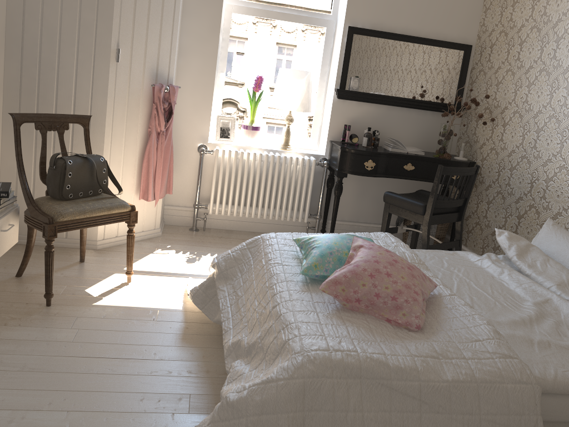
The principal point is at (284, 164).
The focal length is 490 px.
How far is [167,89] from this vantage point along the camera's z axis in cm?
336

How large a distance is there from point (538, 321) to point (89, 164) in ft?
7.29

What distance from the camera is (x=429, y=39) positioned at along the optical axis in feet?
12.9

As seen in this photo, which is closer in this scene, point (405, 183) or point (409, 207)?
point (409, 207)

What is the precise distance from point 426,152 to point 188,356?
269cm

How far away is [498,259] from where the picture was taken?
2.46m

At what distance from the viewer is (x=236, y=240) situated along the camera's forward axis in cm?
377

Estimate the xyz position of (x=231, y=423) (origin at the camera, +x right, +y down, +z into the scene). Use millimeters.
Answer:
(-135, 665, 1259)

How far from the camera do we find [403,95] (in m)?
4.02

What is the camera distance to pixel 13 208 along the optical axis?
2.46 meters

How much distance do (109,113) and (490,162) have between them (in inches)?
107

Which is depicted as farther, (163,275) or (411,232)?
(411,232)

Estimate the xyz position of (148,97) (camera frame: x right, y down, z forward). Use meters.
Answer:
(-0.92, -0.45, 3.32)

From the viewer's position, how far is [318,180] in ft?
13.3

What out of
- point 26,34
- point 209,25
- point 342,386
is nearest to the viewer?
point 342,386

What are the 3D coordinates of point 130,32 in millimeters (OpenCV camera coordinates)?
(-979, -835, 3112)

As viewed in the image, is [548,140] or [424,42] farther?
[424,42]

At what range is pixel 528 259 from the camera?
2359 mm

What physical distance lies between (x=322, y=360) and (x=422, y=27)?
323 centimetres

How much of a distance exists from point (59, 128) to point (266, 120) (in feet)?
5.81

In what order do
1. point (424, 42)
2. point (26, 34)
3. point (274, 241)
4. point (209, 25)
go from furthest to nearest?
point (424, 42)
point (209, 25)
point (26, 34)
point (274, 241)

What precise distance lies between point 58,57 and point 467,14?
309 cm

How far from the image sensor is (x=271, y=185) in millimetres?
3968
